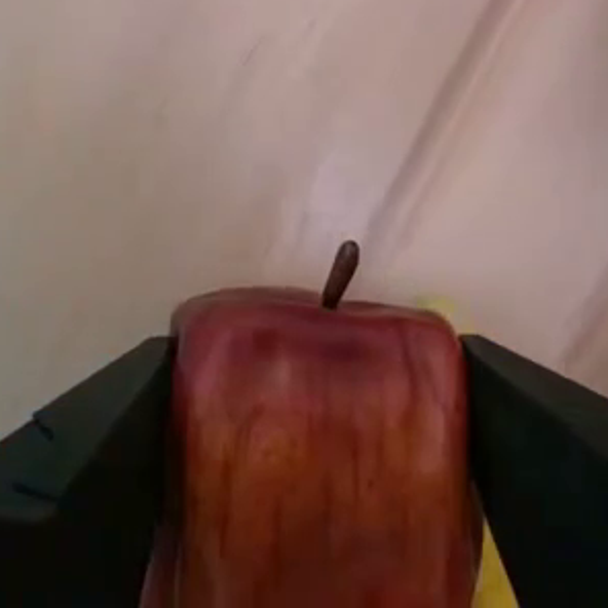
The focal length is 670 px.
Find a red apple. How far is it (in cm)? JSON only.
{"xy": [323, 516], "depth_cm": 8.4}
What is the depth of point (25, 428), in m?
0.072
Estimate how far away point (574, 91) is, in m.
0.156
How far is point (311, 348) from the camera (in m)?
0.090
